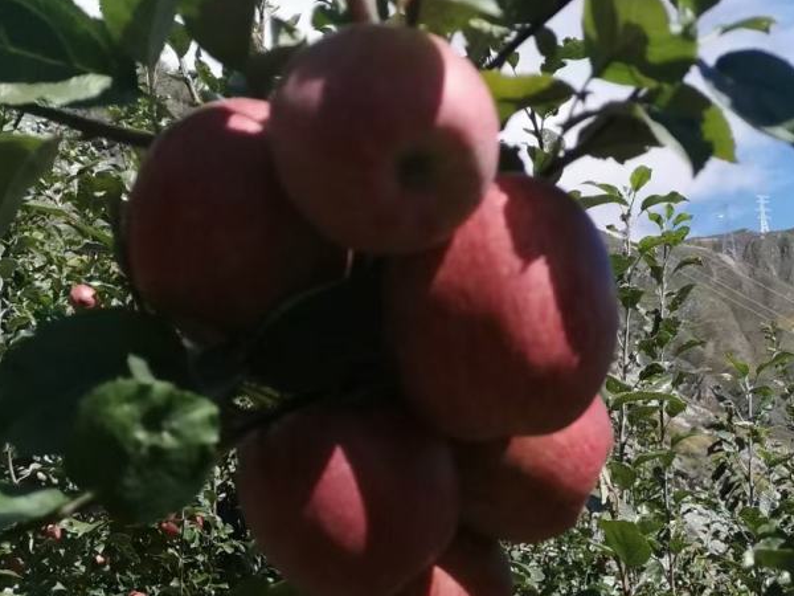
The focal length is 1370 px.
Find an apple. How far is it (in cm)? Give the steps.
Location: (504, 317)
Opposite edges: (451, 436), (561, 194)
Apparent size = sqrt((561 - 451)**2 + (436 - 194)**2) = 266 px
Physical size ~ 8.3 cm
Distance from the camera = focal length * physical size / apparent size = 1370 * 8.3 / 266 = 42.7 cm
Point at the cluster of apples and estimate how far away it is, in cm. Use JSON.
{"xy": [434, 335], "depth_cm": 42.1}
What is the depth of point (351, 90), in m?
0.394
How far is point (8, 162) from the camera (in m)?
0.501
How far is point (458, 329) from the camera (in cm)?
42.0
